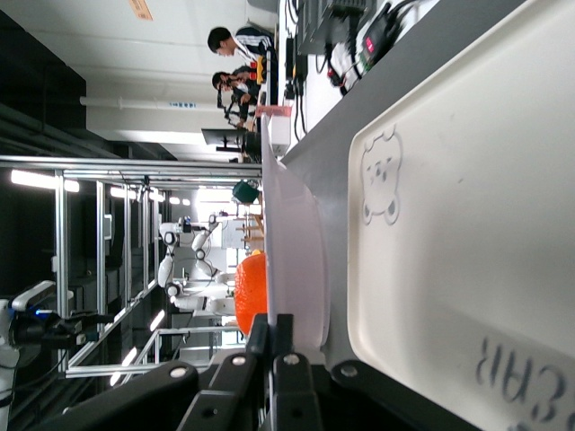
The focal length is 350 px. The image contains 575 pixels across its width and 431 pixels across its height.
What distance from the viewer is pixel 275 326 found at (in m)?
0.147

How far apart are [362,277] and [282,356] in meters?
0.319

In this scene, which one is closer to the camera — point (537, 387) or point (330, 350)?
point (537, 387)

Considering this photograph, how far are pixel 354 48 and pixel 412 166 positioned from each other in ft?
0.747

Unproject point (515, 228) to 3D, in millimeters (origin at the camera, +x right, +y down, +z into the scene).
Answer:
(126, 7, 194)

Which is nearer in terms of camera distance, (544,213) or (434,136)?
(544,213)

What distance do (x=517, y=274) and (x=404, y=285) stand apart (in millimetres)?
134

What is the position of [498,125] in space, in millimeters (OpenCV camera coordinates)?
(124, -55, 207)

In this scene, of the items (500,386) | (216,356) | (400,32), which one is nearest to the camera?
(216,356)

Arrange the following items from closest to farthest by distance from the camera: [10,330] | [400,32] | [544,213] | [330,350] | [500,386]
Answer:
1. [544,213]
2. [500,386]
3. [400,32]
4. [330,350]
5. [10,330]

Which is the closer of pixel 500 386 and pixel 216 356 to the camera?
pixel 216 356

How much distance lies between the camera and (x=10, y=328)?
75.3 cm

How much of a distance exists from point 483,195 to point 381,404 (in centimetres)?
17.0

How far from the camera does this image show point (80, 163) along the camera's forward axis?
4.592 ft

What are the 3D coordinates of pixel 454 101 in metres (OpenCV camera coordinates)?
(0.118, -0.083, 0.249)

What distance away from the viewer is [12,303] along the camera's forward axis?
0.747 m

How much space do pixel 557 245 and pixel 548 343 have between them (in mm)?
49

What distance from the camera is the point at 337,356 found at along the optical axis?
53.9 cm

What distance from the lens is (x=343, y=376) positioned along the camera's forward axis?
108mm

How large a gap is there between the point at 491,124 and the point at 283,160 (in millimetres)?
1030

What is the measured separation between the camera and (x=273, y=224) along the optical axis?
0.580ft

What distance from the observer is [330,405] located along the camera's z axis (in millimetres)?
108

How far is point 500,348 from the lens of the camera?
0.202m
